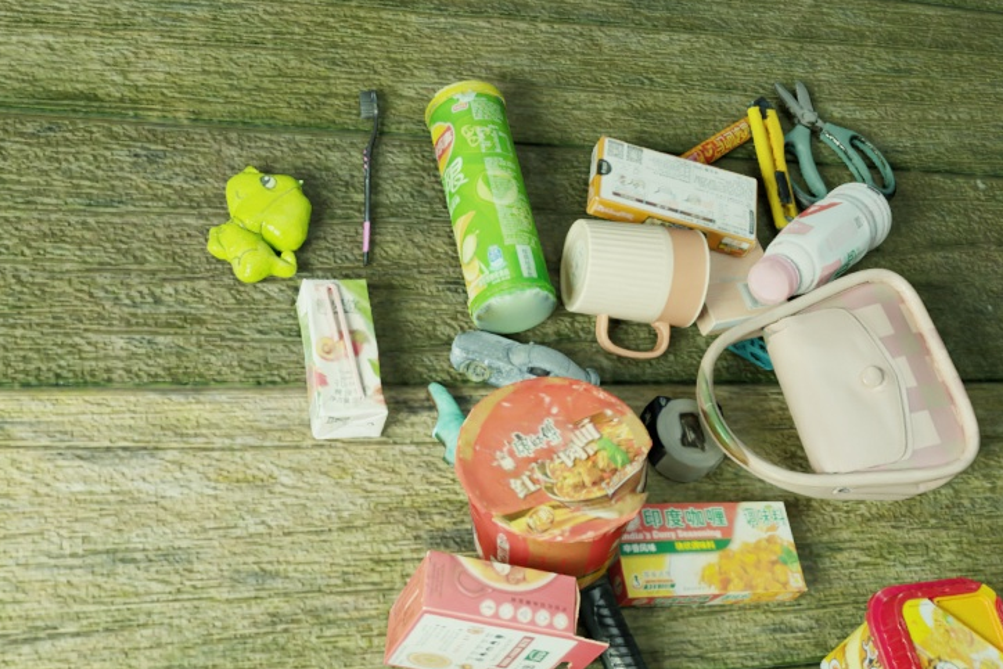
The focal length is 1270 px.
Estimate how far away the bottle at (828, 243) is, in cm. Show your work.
Edge pixels: (751, 294), (885, 197)
Physical span across the line of sight ≈ 14.9 cm
Span in pixels = √((885 - 751)² + (294 - 197)²) = 165 px
Depth = focal length · physical span / span in pixels = 1270 · 14.9 / 165 = 114.7 cm
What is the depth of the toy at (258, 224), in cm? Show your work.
Edge pixels: (277, 174), (244, 283)
Physical span across the line of sight ≈ 9.0 cm
Span in pixels = √((277 - 244)² + (283 - 174)²) = 114 px
Depth = focal length · physical span / span in pixels = 1270 · 9.0 / 114 = 100.3 cm
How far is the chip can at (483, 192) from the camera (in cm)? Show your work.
Edge pixels: (452, 83), (520, 331)
Physical span across the line of sight ≈ 21.6 cm
Span in pixels = √((520 - 452)² + (331 - 83)²) = 257 px
Depth = focal length · physical span / span in pixels = 1270 · 21.6 / 257 = 106.7 cm
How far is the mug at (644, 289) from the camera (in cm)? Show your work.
Edge pixels: (560, 289), (708, 289)
Physical span across the line of sight ≈ 12.5 cm
Span in pixels = 708 - 560 = 148 px
Depth = focal length · physical span / span in pixels = 1270 · 12.5 / 148 = 107.3 cm
